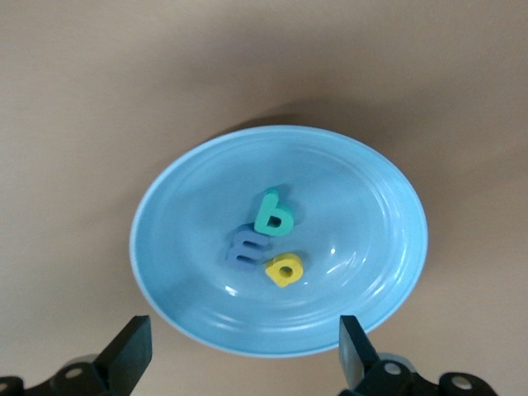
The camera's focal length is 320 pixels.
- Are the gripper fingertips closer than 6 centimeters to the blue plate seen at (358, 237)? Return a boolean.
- False
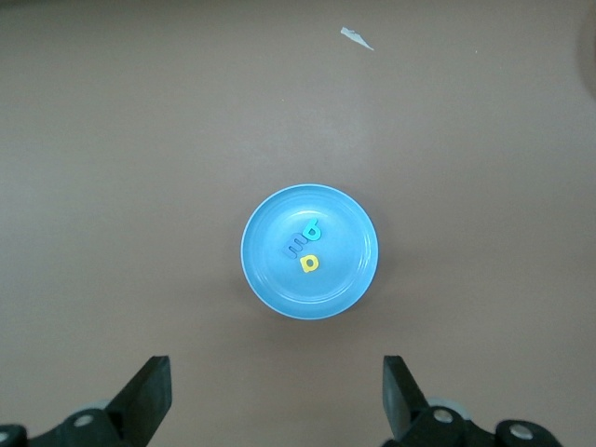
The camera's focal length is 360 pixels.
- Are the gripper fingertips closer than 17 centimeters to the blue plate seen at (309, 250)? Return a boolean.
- False
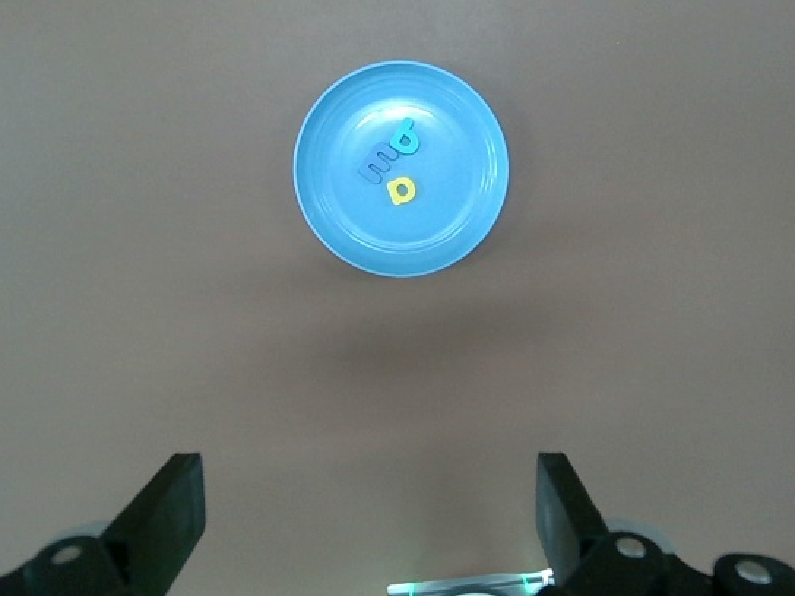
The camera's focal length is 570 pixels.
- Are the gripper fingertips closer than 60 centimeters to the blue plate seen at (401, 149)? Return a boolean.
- True
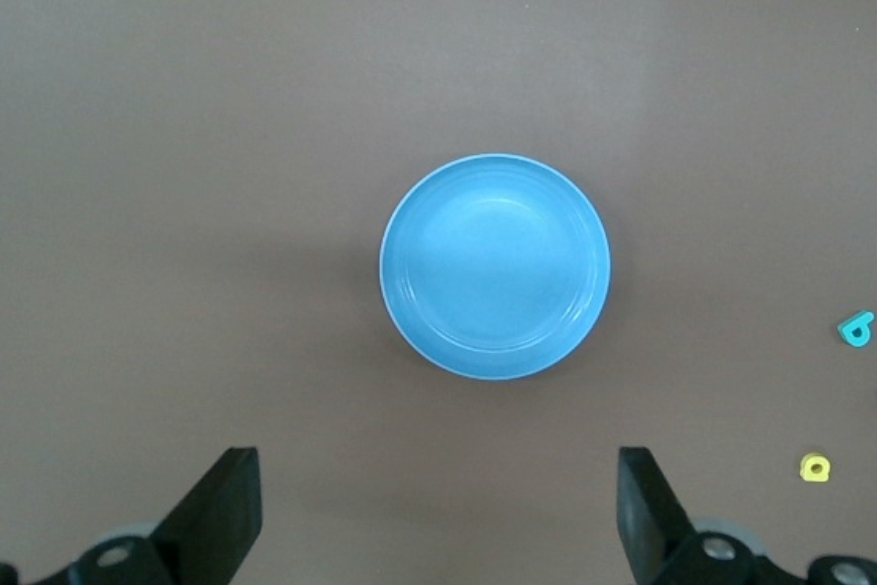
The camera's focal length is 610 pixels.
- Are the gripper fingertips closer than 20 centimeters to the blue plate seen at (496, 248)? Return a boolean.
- False
